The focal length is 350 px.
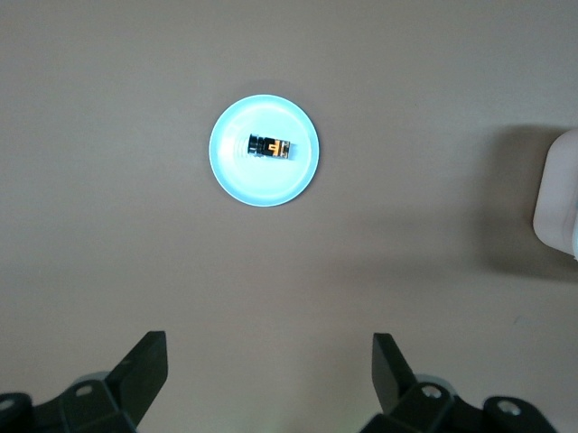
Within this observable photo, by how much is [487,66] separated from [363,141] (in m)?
0.232

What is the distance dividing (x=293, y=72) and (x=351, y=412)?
2.061 ft

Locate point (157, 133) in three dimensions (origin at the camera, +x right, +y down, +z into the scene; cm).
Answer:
(-23.4, -15.3, 60.9)

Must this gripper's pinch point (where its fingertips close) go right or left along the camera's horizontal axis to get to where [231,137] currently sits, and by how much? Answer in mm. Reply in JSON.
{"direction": "left", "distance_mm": 92}

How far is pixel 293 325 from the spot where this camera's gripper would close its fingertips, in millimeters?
496

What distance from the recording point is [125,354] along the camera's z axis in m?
0.668

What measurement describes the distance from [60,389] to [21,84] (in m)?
0.578

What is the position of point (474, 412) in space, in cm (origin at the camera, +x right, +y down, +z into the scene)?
(5.4, 5.7, 10.3)

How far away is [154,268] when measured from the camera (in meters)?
0.641

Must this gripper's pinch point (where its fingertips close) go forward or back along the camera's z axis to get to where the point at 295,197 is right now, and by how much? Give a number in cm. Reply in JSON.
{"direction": "forward", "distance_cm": 44.6}

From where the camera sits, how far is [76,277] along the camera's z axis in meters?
0.651

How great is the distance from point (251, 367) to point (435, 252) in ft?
1.310

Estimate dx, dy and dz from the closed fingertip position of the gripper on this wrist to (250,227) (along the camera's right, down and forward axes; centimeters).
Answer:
(-6.3, -4.9, 45.9)

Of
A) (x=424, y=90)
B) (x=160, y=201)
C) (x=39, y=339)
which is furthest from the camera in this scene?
(x=39, y=339)

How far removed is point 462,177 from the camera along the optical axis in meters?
0.593

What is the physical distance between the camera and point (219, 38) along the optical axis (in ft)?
1.912

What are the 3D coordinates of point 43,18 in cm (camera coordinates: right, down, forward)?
(-42.2, -34.4, 59.2)

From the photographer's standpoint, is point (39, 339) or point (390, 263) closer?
point (390, 263)

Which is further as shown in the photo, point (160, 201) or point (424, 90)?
point (160, 201)

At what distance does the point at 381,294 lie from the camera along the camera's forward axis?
24.68 inches

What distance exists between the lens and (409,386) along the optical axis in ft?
0.373

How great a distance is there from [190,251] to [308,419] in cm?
39.2

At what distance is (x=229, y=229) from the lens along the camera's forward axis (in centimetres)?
62.5

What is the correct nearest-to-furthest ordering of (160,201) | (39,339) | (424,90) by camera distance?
(424,90) < (160,201) < (39,339)

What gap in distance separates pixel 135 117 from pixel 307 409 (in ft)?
2.041

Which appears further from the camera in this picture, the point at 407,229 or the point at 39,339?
the point at 39,339

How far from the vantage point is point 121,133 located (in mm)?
612
